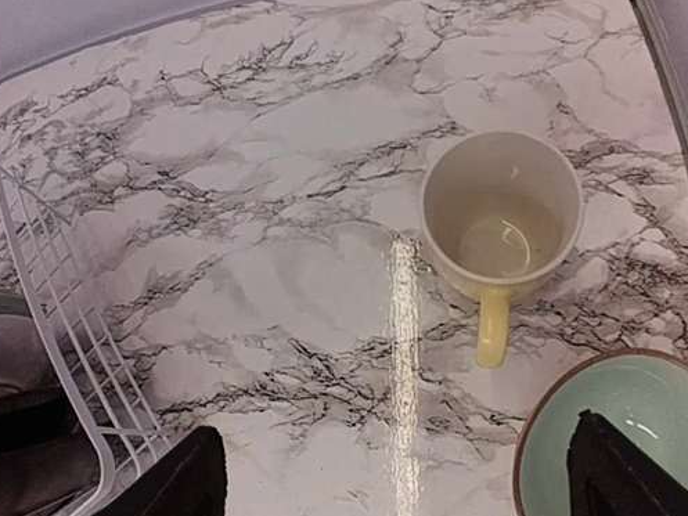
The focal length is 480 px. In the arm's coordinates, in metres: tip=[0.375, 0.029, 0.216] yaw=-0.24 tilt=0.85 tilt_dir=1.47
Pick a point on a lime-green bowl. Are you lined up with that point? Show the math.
Lime-green bowl: pixel (647, 392)
Spot straight below the gripper: (441, 416)
Error right in the image ≈ 0.114 m
Error up in the image ≈ 0.004 m
Image right, in the arm's axes = (cos(yaw), sin(yaw)) = (cos(-0.24), sin(-0.24)) = (0.971, -0.238)
Image up, in the arm's axes = (-sin(yaw), cos(yaw)) = (0.238, 0.971)
Move = error right × image right + error up × image up = 0.114 × (0.971, -0.238) + 0.004 × (0.238, 0.971) = (0.112, -0.023) m
New position = tip + move = (0.375, 0.029) + (0.112, -0.023) = (0.487, 0.006) m
Length of the move = √(0.112² + (-0.023)²) = 0.114 m
Lined up (within 0.02 m)? 0.114 ≥ 0.02, so no
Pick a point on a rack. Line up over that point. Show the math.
Rack: pixel (14, 249)
Spot straight below the gripper: (441, 416)
Error right in the image ≈ -0.271 m
Error up in the image ≈ 0.088 m
Image right, in the arm's axes = (cos(yaw), sin(yaw)) = (cos(-0.24), sin(-0.24)) = (0.971, -0.238)
Image up, in the arm's axes = (-sin(yaw), cos(yaw)) = (0.238, 0.971)
Move = error right × image right + error up × image up = -0.271 × (0.971, -0.238) + 0.088 × (0.238, 0.971) = (-0.242, 0.150) m
New position = tip + move = (0.375, 0.029) + (-0.242, 0.150) = (0.133, 0.179) m
Length of the move = √((-0.242)² + 0.150²) = 0.285 m
Lined up before moving (within 0.02 m)? 0.285 ≥ 0.02, so no
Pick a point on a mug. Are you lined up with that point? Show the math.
Mug: pixel (503, 202)
Spot straight below the gripper: (441, 416)
Error right in the image ≈ 0.045 m
Error up in the image ≈ 0.126 m
Image right, in the arm's axes = (cos(yaw), sin(yaw)) = (cos(-0.24), sin(-0.24)) = (0.971, -0.238)
Image up, in the arm's axes = (-sin(yaw), cos(yaw)) = (0.238, 0.971)
Move = error right × image right + error up × image up = 0.045 × (0.971, -0.238) + 0.126 × (0.238, 0.971) = (0.074, 0.112) m
New position = tip + move = (0.375, 0.029) + (0.074, 0.112) = (0.449, 0.141) m
Length of the move = √(0.074² + 0.112²) = 0.134 m
Lined up (within 0.02 m)? 0.134 ≥ 0.02, so no
